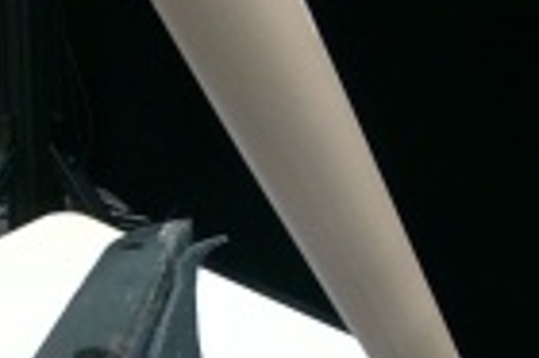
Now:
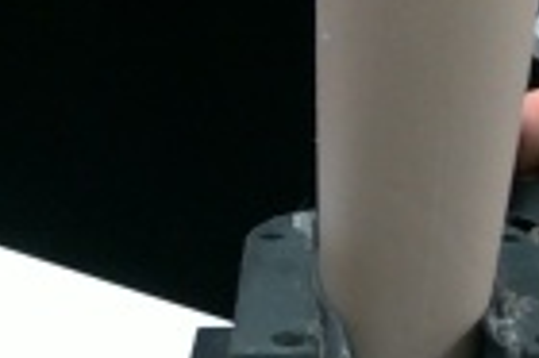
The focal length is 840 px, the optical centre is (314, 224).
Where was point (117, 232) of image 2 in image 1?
hidden
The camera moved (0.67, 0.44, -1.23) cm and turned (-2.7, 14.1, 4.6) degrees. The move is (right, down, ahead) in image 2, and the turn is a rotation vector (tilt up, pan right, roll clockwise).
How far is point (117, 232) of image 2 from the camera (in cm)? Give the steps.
Same point in image 1: hidden, so can't triangulate
Depth by eye ~ 134.4 cm
